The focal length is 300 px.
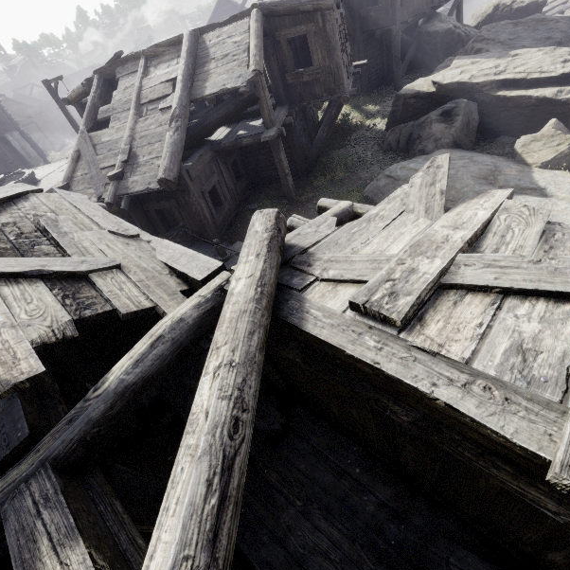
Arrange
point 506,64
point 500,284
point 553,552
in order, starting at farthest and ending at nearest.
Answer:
point 506,64, point 553,552, point 500,284

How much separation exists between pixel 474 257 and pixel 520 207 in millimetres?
1412

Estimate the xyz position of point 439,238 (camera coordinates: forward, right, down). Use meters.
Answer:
(3.30, 1.67, -0.51)

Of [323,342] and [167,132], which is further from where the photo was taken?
[167,132]

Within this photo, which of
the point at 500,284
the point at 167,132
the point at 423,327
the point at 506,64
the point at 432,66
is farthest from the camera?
the point at 432,66

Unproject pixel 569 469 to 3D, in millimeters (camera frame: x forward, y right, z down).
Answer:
(1403, 1296, 839)

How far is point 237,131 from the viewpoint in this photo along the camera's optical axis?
1118 cm

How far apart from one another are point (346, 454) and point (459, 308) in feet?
10.6

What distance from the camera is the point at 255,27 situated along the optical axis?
31.2ft

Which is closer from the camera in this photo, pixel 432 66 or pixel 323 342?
pixel 323 342

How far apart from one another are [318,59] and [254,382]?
12.0 m

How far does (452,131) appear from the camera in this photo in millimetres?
10645

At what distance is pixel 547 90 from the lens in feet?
32.3

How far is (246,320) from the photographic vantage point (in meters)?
2.44

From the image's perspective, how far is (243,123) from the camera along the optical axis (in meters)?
11.7

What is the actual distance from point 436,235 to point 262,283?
6.70 ft

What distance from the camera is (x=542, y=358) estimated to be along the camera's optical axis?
6.72ft

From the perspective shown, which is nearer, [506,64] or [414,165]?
[414,165]

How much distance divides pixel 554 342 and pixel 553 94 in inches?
456

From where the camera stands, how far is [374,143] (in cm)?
1387

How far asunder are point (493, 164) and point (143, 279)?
10103 mm

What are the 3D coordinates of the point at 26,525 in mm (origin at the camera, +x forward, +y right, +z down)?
(2105, -1827, 1705)

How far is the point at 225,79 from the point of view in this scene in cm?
943
